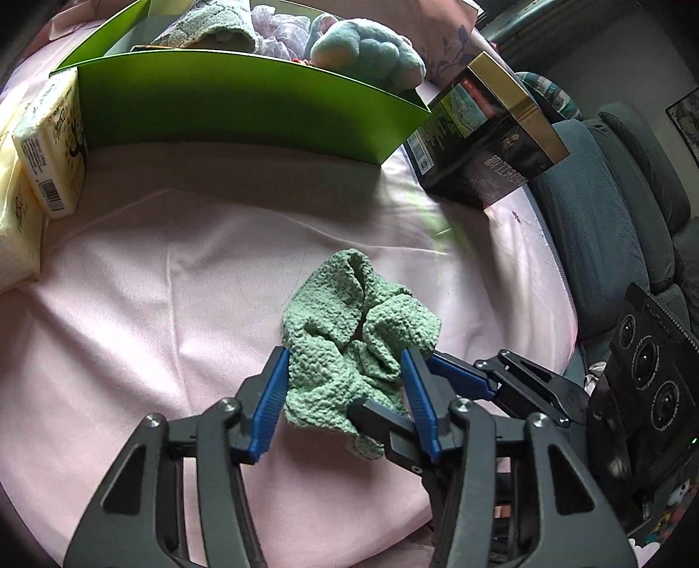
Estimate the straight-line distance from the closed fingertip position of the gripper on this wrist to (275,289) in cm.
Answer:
5.2

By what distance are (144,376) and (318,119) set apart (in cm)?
18.6

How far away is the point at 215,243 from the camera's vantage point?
0.129 meters

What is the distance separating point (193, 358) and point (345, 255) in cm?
9.3

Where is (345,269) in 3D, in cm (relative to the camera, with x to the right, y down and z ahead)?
(-0.2, -0.8, 13.8)

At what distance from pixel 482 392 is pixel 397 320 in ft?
0.211

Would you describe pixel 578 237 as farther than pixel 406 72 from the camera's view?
Yes

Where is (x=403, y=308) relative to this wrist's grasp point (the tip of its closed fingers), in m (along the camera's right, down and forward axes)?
(0.027, -0.023, 0.003)

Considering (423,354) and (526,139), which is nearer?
(423,354)

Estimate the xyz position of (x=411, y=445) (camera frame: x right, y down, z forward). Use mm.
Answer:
(23, 61, 88)

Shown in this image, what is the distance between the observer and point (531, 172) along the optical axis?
0.232 m

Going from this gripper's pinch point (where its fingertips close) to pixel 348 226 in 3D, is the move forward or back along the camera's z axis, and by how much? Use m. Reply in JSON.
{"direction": "forward", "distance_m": 0.049}

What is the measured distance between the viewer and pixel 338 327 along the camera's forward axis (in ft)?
0.421

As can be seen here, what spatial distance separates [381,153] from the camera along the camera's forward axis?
0.692 feet

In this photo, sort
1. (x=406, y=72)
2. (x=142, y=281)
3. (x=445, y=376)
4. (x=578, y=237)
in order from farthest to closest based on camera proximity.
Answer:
(x=578, y=237) → (x=406, y=72) → (x=445, y=376) → (x=142, y=281)

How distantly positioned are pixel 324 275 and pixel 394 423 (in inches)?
3.23

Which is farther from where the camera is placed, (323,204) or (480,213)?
(480,213)

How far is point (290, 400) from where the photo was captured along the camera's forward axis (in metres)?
0.106

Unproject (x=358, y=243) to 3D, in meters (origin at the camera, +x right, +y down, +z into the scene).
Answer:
(0.005, -0.028, 0.179)

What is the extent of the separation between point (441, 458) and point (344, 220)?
0.504ft

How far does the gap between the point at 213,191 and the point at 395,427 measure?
6.14 inches

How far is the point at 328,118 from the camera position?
16.1 cm

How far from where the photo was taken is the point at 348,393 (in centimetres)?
10.9

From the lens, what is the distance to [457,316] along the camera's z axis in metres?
0.204

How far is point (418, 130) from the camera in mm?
250

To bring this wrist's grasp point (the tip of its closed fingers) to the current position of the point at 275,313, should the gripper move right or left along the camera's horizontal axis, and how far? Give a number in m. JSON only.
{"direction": "left", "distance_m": 0.038}

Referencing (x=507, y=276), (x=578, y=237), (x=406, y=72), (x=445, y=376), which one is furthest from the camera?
(x=578, y=237)
